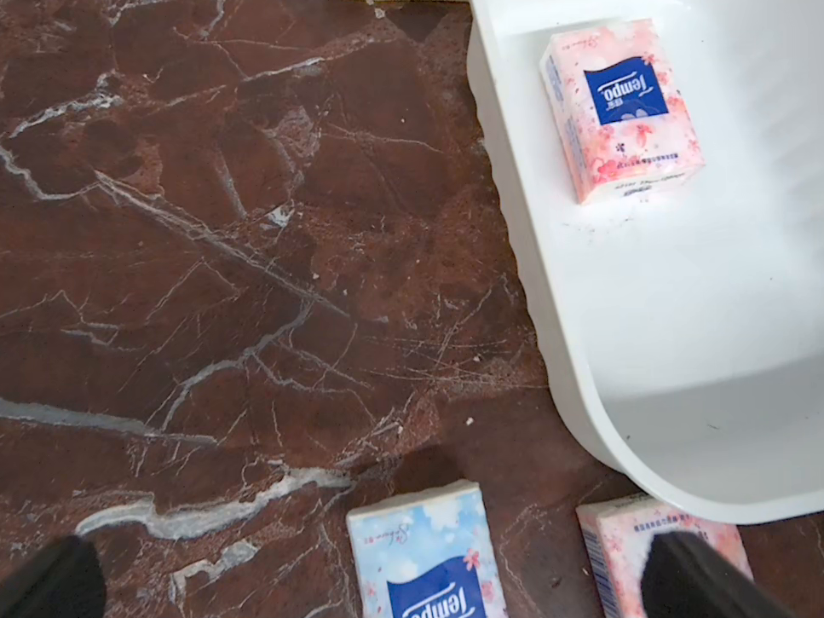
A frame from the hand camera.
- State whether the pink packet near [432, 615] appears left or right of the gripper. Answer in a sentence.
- For alignment with the pink packet near [432, 615], the direction of travel is right.
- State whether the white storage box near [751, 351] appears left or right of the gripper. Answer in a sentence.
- For alignment with the white storage box near [751, 351], the direction of travel is right.
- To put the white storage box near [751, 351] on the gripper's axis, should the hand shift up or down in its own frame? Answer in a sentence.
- To aim directly at the white storage box near [751, 351], the end effector must shift, in its own frame, down.
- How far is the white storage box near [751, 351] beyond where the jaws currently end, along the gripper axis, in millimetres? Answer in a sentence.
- The white storage box near [751, 351] lies ahead of the gripper tips, along the gripper axis, by 149 mm.
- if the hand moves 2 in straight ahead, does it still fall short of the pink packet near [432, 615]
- Yes.
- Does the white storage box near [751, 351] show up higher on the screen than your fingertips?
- Yes.
